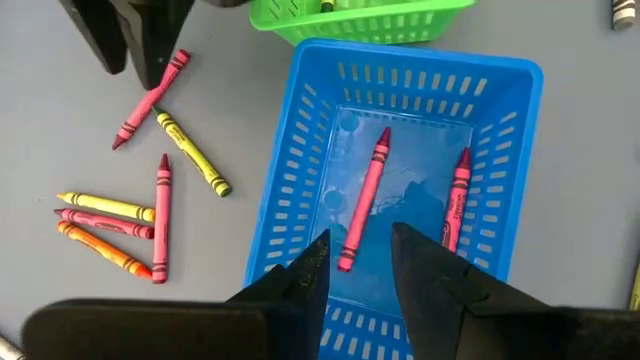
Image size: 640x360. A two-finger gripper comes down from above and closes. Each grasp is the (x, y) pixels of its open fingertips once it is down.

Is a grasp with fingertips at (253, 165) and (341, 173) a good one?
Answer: Yes

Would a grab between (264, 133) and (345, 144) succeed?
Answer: Yes

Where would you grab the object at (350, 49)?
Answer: [[406, 125], [426, 44]]

